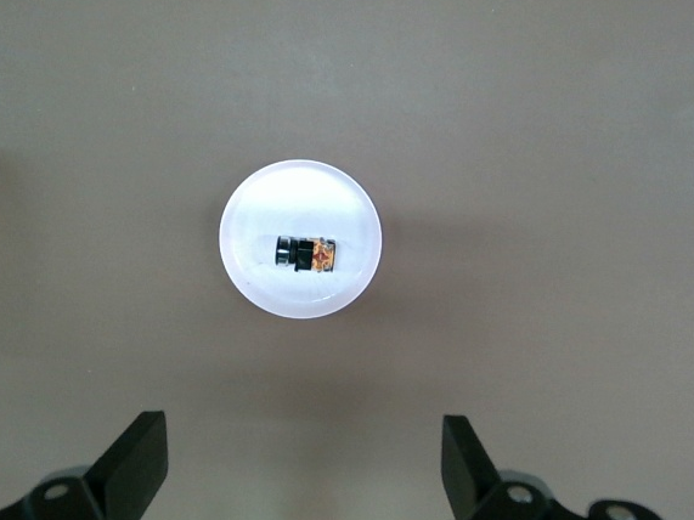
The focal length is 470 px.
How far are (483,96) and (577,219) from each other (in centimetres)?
18.4

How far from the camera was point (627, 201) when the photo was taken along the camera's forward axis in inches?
21.79

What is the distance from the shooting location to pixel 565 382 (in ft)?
1.987

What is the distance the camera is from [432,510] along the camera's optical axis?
646 mm

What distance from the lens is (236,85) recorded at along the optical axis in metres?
0.513

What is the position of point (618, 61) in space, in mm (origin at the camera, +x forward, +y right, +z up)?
(517, 299, 219)

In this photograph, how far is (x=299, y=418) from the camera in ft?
1.999

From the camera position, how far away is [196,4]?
0.493 meters

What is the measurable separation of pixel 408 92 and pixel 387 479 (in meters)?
0.494

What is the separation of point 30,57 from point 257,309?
0.373 metres

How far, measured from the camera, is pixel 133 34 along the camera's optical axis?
49.8 cm

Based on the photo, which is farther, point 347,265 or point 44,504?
point 347,265

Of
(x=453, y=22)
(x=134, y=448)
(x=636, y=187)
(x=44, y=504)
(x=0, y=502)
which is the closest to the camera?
(x=44, y=504)

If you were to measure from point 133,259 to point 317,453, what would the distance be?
1.124 ft

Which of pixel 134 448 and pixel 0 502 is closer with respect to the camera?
pixel 134 448

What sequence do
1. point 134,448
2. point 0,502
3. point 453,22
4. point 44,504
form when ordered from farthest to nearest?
point 0,502 > point 453,22 > point 134,448 > point 44,504

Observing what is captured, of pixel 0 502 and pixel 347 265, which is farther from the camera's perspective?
pixel 0 502

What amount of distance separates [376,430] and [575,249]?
33.7 cm

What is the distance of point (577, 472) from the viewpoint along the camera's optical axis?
63.6cm

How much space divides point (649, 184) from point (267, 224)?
1.469 ft

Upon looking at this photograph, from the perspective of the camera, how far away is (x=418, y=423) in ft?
2.016

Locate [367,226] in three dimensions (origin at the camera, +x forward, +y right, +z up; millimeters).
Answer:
(544, 24, 39)

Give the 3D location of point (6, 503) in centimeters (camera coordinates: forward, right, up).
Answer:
(62.9, -46.2, -33.1)
